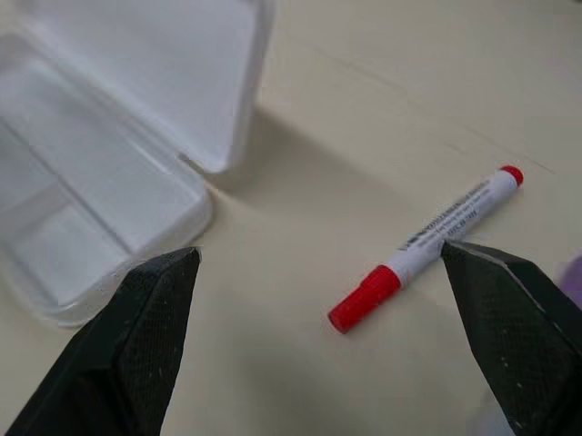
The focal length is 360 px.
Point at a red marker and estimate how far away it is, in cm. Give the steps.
Pixel: (459, 218)
Edge pixels: (415, 234), (436, 258)
Size in pixels = √((436 - 415)² + (258 - 234)²) = 32 px
Actual size ≈ 1.5 cm
Distance from the camera = focal length · actual size / size in pixels = 360 · 1.5 / 32 = 16.9 cm
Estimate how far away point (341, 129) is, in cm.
22.4
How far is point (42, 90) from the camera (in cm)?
21.9
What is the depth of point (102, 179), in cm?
18.9
